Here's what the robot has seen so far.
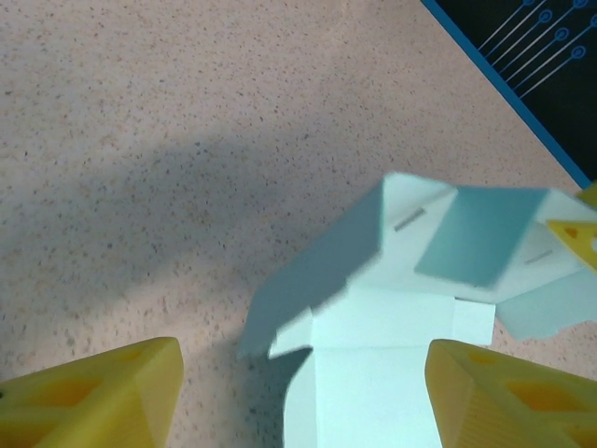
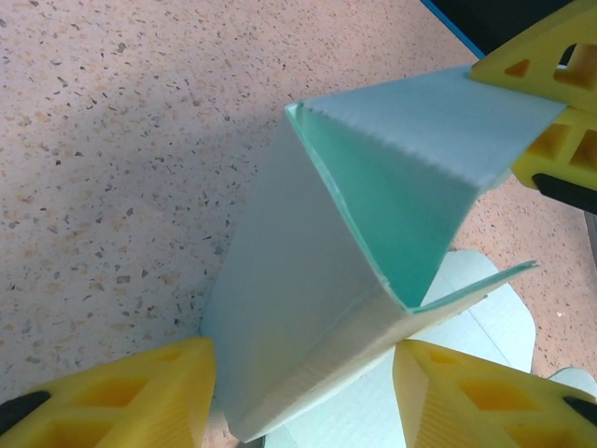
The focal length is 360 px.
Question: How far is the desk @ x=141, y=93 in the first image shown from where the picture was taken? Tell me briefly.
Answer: Close to 30.3 cm.

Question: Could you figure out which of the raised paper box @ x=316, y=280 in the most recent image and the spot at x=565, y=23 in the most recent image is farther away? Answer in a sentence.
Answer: I'd go with the spot at x=565, y=23 in the most recent image.

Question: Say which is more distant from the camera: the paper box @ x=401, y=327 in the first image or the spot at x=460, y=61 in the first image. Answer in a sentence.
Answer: That's the spot at x=460, y=61 in the first image.

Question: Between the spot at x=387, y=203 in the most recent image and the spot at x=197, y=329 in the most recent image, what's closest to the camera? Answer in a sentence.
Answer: The nearer one is the spot at x=387, y=203 in the most recent image.

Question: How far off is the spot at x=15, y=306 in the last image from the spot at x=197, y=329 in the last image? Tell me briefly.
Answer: approx 5.9 cm

